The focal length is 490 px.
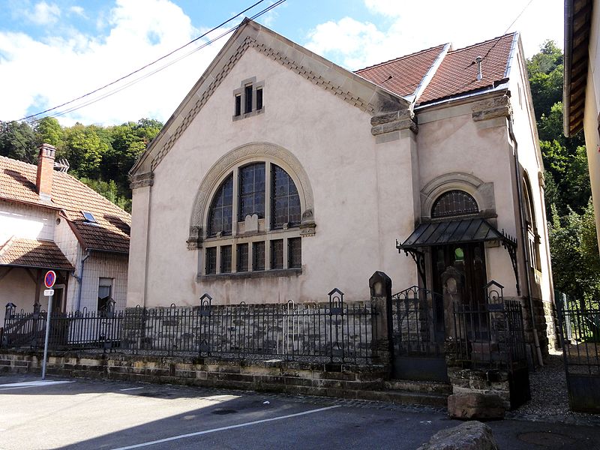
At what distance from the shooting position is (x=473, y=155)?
14.1 metres

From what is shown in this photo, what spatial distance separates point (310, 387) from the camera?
431 inches

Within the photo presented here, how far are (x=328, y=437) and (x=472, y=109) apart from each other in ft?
34.1

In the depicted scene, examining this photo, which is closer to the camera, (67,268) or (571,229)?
(67,268)

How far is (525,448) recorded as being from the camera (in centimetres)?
649

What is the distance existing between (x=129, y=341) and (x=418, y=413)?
44.3ft

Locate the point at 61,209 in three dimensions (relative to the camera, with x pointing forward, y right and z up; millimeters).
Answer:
(24062, -11654, 752)

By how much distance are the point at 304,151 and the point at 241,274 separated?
15.9ft

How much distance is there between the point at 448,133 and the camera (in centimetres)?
1462

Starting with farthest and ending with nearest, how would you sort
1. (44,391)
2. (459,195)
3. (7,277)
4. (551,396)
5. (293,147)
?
1. (7,277)
2. (293,147)
3. (459,195)
4. (44,391)
5. (551,396)

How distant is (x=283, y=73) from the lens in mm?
18047

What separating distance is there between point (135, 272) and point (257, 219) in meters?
6.01

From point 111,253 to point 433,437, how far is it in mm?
21721

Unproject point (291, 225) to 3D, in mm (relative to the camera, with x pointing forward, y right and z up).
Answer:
(16922, -297, -13)

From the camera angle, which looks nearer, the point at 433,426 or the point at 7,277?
the point at 433,426

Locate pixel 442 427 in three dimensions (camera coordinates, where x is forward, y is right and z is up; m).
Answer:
(7.77, 2.26, -3.19)

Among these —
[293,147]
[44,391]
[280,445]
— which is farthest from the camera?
[293,147]

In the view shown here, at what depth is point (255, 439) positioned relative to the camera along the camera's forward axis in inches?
283

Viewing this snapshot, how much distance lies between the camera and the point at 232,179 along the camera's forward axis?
1891cm

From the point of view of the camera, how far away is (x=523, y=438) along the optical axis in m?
6.98

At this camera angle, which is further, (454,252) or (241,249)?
(241,249)

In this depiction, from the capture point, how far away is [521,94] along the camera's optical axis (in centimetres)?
1833

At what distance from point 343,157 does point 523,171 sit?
6.38 m
